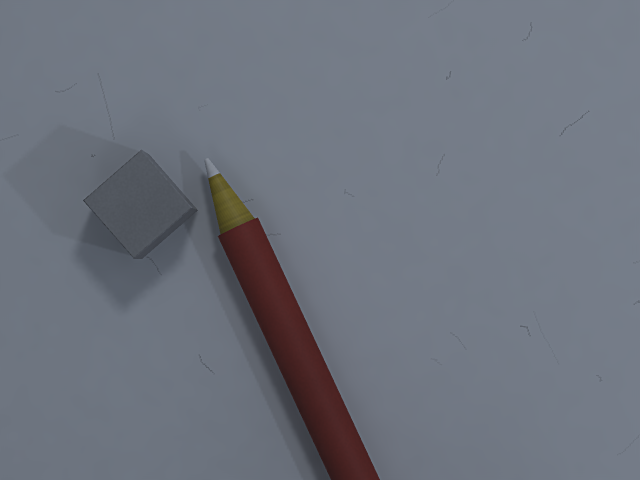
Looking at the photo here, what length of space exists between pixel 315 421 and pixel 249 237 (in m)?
0.06

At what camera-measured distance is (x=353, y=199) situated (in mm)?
498

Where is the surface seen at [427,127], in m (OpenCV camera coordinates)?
(0.034, -0.036, 0.498)

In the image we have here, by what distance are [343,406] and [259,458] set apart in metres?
0.03

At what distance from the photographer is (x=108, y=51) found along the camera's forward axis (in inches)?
19.64

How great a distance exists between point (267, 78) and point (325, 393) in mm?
101

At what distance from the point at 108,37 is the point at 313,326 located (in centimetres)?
11.2

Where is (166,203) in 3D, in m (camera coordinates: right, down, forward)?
(-0.046, -0.011, 0.475)

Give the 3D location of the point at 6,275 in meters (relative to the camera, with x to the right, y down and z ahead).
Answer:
(-0.099, 0.011, 0.498)

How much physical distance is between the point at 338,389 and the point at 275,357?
0.02m

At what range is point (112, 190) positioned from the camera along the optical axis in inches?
18.69

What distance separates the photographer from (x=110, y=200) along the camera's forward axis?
1.558 feet

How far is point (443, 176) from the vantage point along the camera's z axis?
498mm

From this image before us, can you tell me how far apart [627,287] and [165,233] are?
0.15m

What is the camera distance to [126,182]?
47.5 centimetres

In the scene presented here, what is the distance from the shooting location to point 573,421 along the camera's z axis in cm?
49.7

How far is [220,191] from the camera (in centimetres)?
48.8

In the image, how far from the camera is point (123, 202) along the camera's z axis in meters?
0.47
